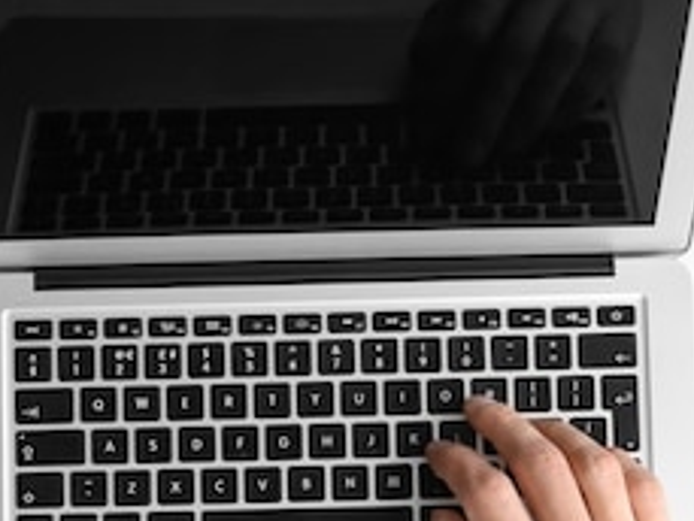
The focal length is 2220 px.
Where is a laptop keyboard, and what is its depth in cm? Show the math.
Pixel: (286, 419)
Endpoints: (13, 461), (637, 365)
Size in the image = sqrt((637 - 13)^2 + (461 - 365)^2) = 631 px
Real size ≈ 27.2 cm
Distance from the camera = focal length * real size / size in the image = 2220 * 27.2 / 631 = 95.7 cm
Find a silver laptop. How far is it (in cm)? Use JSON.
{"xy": [286, 310], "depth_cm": 96.1}
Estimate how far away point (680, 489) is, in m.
0.96
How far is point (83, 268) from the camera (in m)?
0.97
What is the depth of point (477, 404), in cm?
94.9
